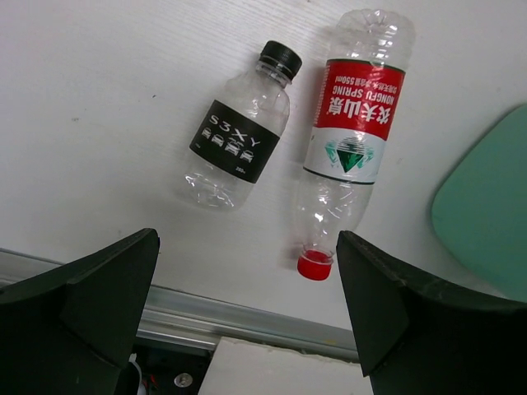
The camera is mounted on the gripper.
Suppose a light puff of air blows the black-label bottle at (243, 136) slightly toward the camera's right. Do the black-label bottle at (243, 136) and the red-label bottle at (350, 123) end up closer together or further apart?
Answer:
closer together
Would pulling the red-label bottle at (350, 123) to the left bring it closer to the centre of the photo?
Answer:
yes
